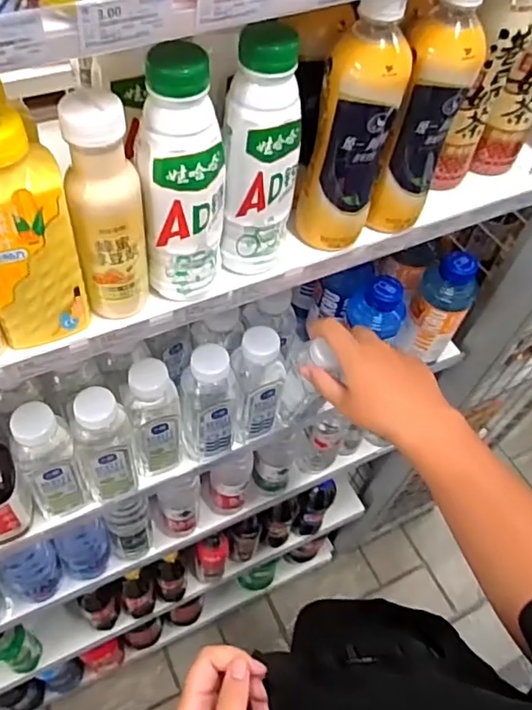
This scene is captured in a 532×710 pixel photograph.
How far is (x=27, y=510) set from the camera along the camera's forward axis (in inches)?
24.04

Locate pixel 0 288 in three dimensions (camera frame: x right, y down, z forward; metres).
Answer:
(-0.184, -0.046, 0.385)

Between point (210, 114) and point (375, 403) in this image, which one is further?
point (375, 403)

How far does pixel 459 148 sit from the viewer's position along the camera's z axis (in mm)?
574

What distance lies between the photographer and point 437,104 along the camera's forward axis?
46.2 centimetres

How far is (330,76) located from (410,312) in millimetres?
391

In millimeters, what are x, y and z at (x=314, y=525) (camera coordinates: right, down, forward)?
(96, 346, 1204)

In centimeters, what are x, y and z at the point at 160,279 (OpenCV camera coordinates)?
(-8.8, -6.2, 47.1)

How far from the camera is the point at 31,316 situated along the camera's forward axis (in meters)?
0.419

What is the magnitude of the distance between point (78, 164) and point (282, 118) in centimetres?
14.5

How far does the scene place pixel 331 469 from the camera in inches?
40.81

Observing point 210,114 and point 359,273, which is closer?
point 210,114

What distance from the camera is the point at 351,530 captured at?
5.256 ft

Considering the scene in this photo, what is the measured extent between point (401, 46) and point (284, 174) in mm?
120

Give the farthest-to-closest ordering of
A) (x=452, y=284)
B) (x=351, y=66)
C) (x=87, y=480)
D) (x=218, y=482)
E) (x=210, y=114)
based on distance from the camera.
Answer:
(x=218, y=482) > (x=452, y=284) > (x=87, y=480) > (x=351, y=66) > (x=210, y=114)

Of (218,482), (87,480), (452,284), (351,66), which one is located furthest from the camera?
(218,482)

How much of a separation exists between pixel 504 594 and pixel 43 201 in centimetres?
46.6

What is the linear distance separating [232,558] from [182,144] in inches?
38.33

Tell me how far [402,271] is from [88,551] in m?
0.579

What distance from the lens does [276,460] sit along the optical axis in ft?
2.907

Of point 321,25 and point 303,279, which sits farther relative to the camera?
point 303,279

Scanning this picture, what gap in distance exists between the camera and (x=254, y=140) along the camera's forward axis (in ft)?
1.336

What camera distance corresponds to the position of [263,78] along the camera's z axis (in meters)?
0.383
